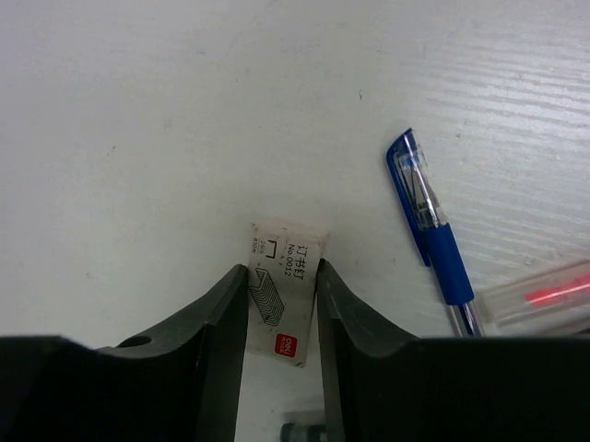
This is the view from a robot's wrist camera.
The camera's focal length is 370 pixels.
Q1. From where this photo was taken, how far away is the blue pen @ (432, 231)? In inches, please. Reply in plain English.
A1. The blue pen @ (432, 231) sits 5.0 inches from the camera.

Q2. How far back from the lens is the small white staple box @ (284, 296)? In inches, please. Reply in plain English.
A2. The depth of the small white staple box @ (284, 296) is 5.4 inches.

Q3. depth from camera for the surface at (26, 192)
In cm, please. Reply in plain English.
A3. From where the picture was taken, the surface at (26, 192) is about 19.4 centimetres away.

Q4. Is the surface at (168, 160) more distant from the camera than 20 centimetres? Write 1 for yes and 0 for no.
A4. 0

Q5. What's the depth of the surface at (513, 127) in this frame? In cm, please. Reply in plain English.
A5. The surface at (513, 127) sits 12.5 centimetres from the camera.

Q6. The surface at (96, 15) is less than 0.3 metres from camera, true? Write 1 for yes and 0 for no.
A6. 1

